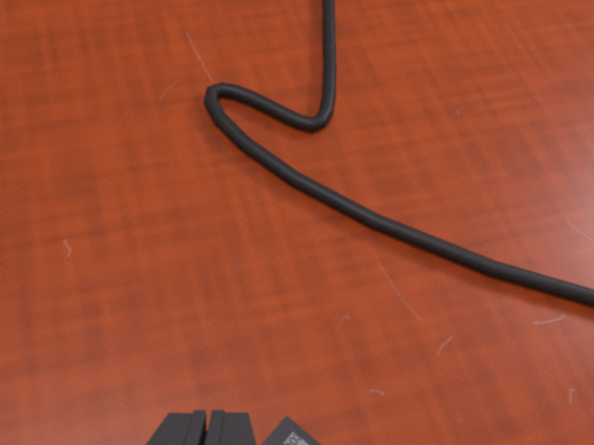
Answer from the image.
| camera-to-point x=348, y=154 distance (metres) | 0.23 |
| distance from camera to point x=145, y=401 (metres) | 0.18 |
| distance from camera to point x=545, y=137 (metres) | 0.25 |
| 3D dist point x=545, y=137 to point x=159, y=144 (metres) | 0.13 |
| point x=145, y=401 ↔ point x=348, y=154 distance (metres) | 0.10 |
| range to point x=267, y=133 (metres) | 0.23 |
